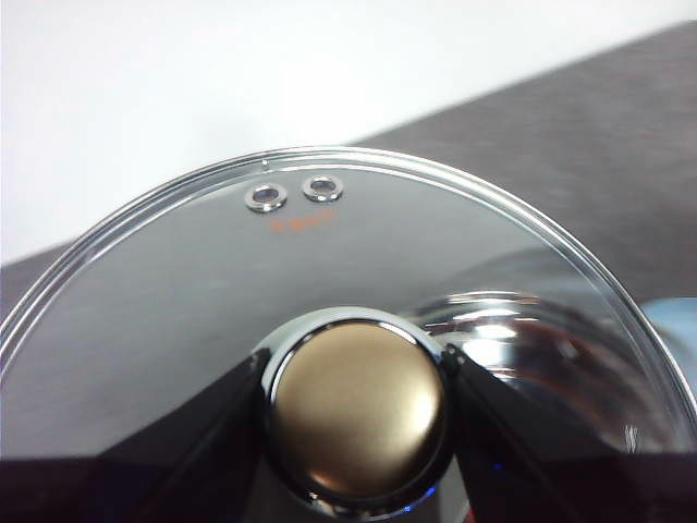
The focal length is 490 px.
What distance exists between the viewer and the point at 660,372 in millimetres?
170

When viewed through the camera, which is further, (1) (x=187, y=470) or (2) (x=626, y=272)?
(2) (x=626, y=272)

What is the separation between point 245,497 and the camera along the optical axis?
106mm

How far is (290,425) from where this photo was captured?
0.340ft

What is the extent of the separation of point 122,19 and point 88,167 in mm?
212

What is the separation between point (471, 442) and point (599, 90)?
0.900 metres

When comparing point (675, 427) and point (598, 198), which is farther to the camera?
point (598, 198)

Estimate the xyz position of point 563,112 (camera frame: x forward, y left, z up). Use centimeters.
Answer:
(81.7, -34.0, 24.6)

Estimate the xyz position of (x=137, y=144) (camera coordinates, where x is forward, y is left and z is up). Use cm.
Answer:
(71.4, 31.4, 16.9)

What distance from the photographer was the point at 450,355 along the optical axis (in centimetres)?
12.1

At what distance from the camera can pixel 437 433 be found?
103 millimetres

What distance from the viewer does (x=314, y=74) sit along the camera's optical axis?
2.465 ft

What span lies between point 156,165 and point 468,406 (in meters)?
0.738

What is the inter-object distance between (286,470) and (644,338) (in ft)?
0.455

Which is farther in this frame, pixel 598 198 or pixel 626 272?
pixel 598 198

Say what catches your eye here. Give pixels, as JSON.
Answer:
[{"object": "glass lid", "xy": [218, 284]}]

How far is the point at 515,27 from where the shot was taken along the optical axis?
2.755 ft

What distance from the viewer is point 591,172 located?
70.3 cm
